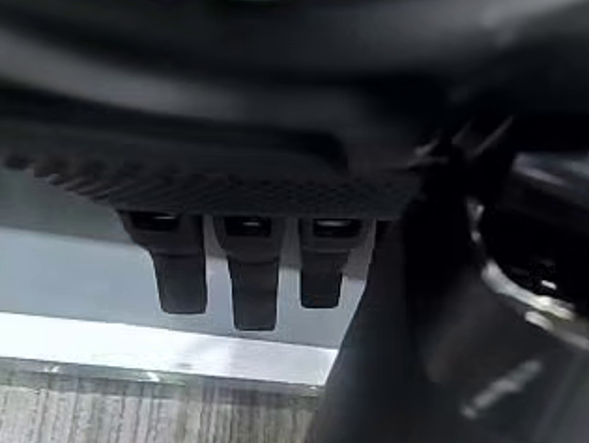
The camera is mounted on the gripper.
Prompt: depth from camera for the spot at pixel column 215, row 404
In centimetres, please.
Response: 58.8 cm.

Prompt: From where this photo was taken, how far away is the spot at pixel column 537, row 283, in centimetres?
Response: 5.9 cm.

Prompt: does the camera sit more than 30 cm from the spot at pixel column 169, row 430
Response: Yep.

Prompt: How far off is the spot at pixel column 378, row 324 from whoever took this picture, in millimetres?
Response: 65 mm.

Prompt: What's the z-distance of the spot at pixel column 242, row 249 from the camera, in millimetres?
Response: 138 mm.

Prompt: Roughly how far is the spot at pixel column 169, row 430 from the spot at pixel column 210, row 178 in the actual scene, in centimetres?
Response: 55.1 cm.

